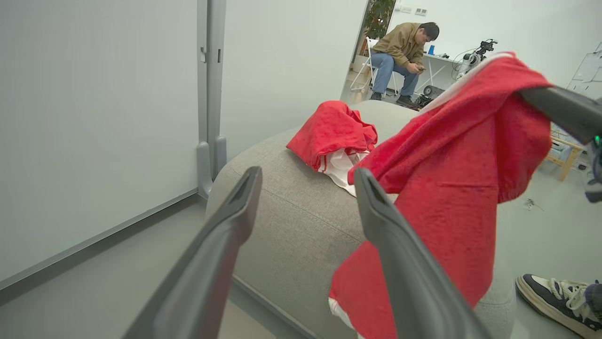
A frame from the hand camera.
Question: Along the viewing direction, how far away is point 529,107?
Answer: Roughly 17.0 cm.

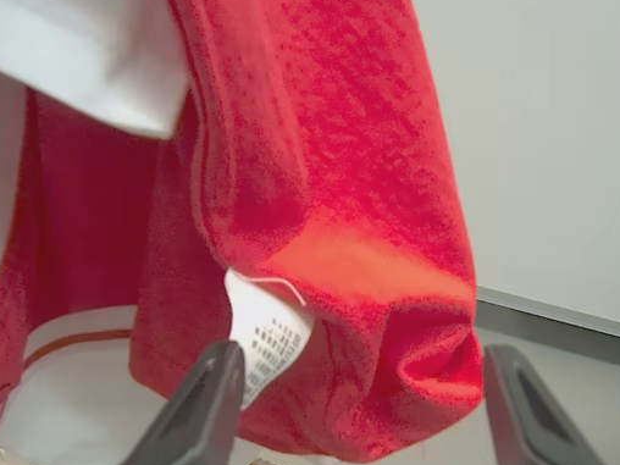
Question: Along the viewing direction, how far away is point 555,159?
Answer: Roughly 61.8 cm.

